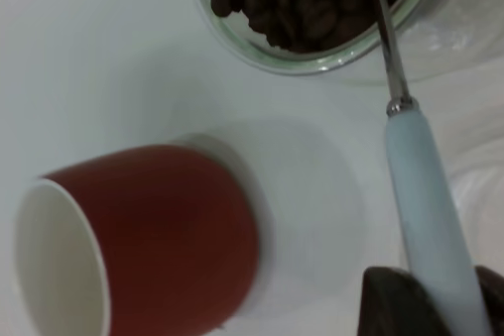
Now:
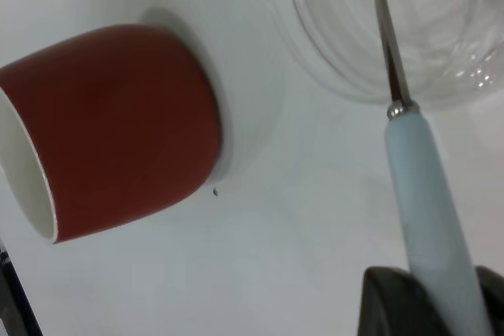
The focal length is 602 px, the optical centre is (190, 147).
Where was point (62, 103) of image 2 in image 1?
[139, 235]
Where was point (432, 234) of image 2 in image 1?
moved
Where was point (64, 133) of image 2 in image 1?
[137, 268]
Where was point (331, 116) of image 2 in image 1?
hidden
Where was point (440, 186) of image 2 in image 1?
moved
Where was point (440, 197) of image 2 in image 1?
moved
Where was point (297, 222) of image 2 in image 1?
out of view
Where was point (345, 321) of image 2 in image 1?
out of view
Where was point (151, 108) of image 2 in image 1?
[213, 251]
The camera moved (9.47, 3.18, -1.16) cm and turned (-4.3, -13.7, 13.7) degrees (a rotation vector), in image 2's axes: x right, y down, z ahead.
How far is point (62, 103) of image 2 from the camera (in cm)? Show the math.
Same point in image 1: (139, 235)
Lens distortion: small
Without the rotation = (139, 235) rotated by (4.3, 13.7, -13.7) degrees = (299, 183)
Shift in x = 299 − 62 = 237 px
Pixels from centre = 299 − 190 = 109 px
Depth = (focal length × move right − pixels from centre × move ahead) / shift = (602 × 9.47 − 109 × (-1.16)) / 237 = (5700.94 − (-126.44)) / 237 = 5827.38 / 237 = 24.6 cm
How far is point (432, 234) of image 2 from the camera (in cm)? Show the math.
Same point in image 1: it moved, so can't triangulate
Estimated depth ≈ 11.2 cm
